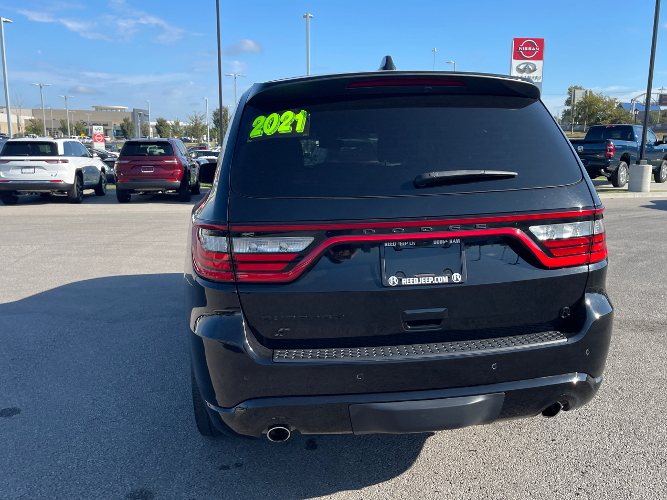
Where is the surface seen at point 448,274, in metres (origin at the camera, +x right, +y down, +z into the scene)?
(0.48, 0.10, 2.55)

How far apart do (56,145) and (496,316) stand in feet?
57.7

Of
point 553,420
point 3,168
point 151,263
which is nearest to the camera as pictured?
point 553,420

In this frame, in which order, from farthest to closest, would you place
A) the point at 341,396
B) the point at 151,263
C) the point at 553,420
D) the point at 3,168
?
the point at 3,168 > the point at 151,263 > the point at 553,420 > the point at 341,396

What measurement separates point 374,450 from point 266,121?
1.85m

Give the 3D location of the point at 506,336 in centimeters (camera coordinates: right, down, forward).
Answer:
(75, 38, 265)

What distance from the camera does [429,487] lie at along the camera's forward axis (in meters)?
2.99

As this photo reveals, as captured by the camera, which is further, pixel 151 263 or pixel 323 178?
pixel 151 263

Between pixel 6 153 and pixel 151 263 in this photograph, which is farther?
pixel 6 153

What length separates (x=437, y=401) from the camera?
2.53 meters

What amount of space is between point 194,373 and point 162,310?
328 centimetres

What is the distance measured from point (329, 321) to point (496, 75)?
1443mm

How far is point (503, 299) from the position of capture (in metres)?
2.59

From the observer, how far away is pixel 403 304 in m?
2.54

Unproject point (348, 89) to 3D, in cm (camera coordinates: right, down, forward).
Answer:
(7, -73, 282)

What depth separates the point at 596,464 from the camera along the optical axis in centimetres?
313

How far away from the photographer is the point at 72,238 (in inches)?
429

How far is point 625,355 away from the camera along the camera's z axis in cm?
471

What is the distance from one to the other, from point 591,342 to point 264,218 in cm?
153

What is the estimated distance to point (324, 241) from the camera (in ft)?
8.21

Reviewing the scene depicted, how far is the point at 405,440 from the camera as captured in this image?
349 centimetres

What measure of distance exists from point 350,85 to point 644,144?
59.6 ft
